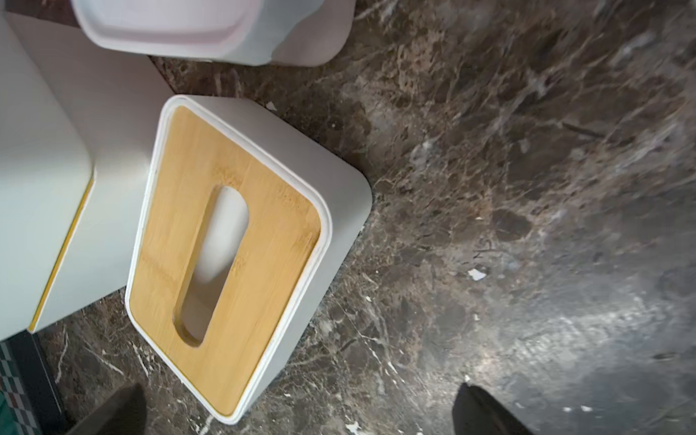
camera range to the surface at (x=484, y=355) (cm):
20.9
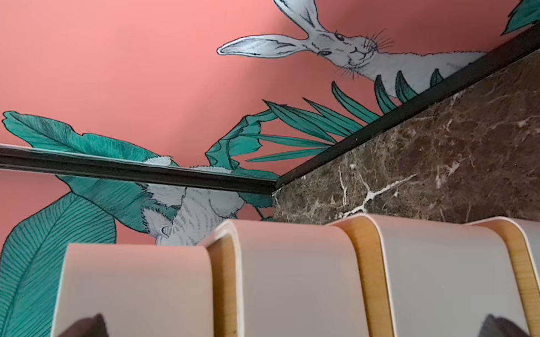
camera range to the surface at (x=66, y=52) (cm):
47.5
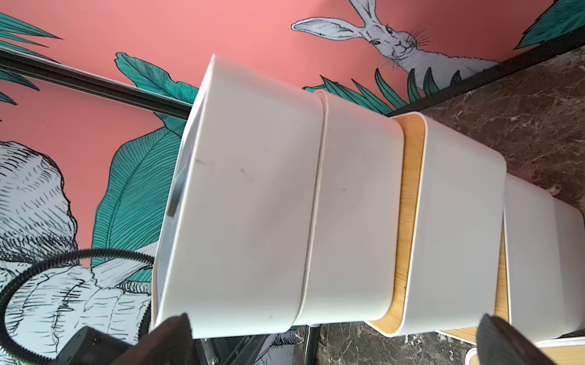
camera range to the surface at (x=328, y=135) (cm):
16.4
